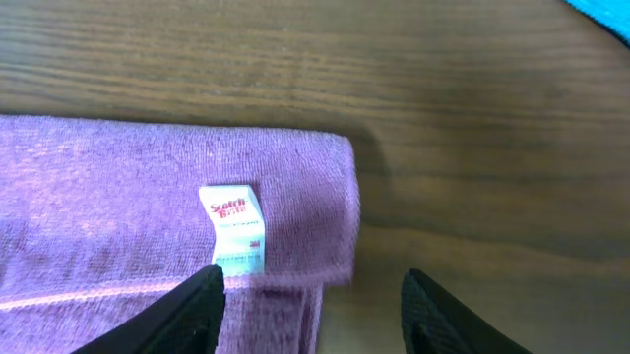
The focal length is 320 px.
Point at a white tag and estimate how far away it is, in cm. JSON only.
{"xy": [228, 201], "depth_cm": 11.9}
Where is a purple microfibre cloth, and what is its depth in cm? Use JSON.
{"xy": [108, 230], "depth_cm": 13.1}
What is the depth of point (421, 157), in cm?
16.1
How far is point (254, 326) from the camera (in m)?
0.12
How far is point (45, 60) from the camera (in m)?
0.18
